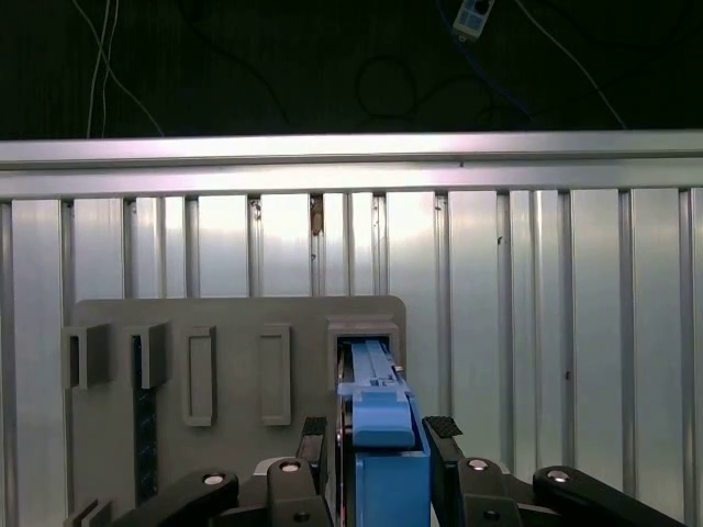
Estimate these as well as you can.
Camera-to-spot at pixel column 296, row 260 range?
A) 133 mm B) 401 mm C) 192 mm D) 277 mm
Answer: D
What distance separates the tray at column 232, row 318 from the camera?
A) 267 mm B) 122 mm C) 180 mm
Answer: A
Depth-wise, which is further back, the blue-edged disk at column 374, row 379 or the spot at pixel column 567, row 144?
A) the spot at pixel column 567, row 144 B) the blue-edged disk at column 374, row 379
Answer: A
Which one is less deep in the scene, the spot at pixel column 390, row 347 or the spot at pixel column 405, row 54?
A) the spot at pixel column 405, row 54 B) the spot at pixel column 390, row 347
Answer: B
what depth is the spot at pixel column 674, row 393 at
A) 183 mm B) 120 mm C) 278 mm D) 424 mm
Answer: C
the depth at the spot at pixel column 187, row 391?
A) 259 mm B) 134 mm C) 70 mm D) 499 mm
Answer: A
please estimate depth for the spot at pixel column 107, row 445
A) 450 mm B) 268 mm
Answer: B
